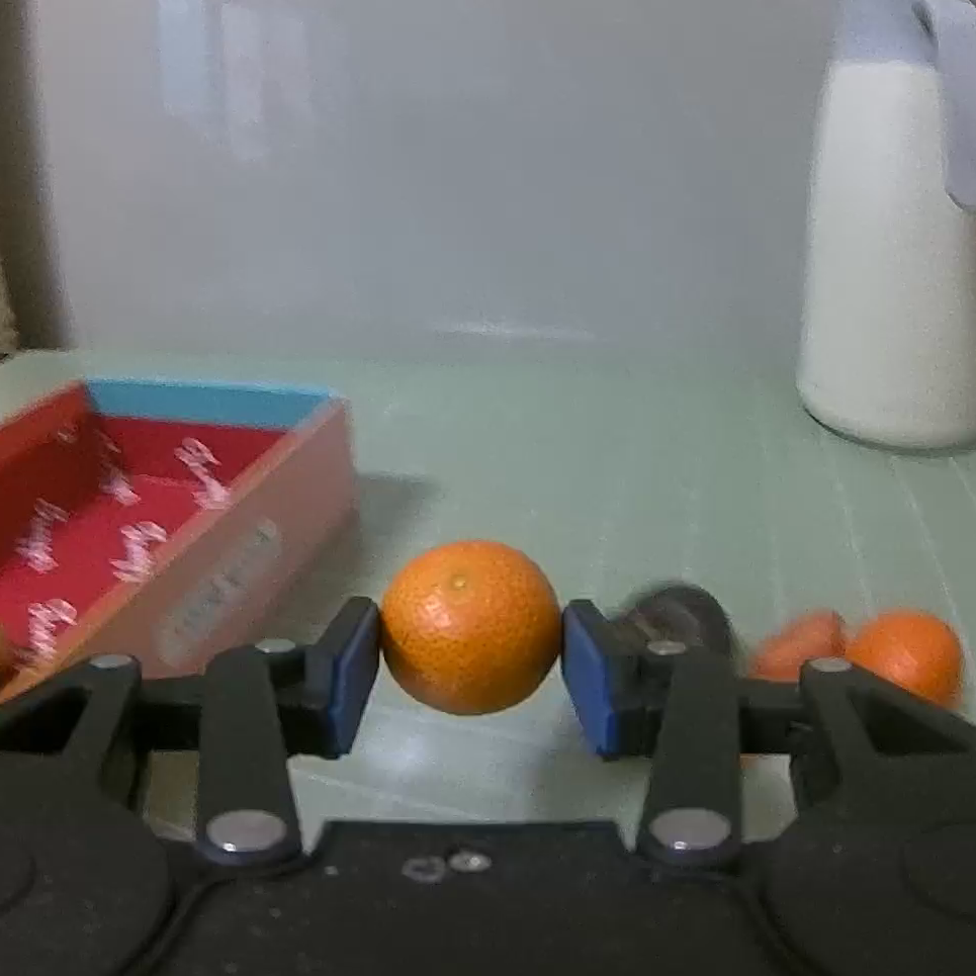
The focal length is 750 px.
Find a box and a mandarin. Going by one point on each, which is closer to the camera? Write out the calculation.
Box: pixel (248, 559), depth: about 26.3 cm
Mandarin: pixel (470, 625), depth: about 12.6 cm
Compare the depths: 12.6 < 26.3
Answer: mandarin
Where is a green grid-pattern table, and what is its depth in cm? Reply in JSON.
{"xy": [693, 458], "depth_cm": 39.0}
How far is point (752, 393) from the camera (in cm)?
46.8
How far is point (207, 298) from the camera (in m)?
0.656
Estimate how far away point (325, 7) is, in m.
0.519
